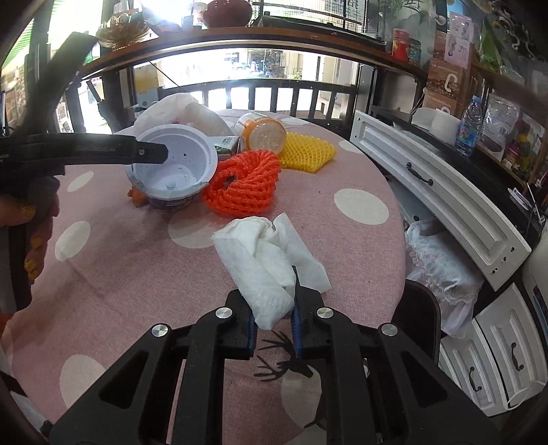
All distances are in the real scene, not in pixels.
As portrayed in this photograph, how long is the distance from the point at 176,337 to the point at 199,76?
4.492ft

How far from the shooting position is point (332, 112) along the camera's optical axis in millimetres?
1357

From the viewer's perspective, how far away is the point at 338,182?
27.8 cm

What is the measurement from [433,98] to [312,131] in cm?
70.4

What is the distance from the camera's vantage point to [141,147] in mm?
138

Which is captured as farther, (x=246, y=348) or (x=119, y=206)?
(x=119, y=206)

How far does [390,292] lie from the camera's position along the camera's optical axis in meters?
0.154

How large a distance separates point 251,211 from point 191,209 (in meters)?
0.077

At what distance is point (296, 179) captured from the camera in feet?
0.906

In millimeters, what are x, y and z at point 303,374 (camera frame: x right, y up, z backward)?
(18, -96, -106)

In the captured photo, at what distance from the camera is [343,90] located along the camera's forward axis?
1201 millimetres

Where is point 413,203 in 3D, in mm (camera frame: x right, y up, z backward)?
(564, 77, -732)

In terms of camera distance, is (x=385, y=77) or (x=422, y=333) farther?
(x=385, y=77)

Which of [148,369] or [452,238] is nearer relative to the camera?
[148,369]

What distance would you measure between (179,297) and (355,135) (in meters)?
0.848

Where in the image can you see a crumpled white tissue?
[264, 264]

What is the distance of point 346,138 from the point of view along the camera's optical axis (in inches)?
56.28

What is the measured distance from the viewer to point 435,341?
0.813 feet
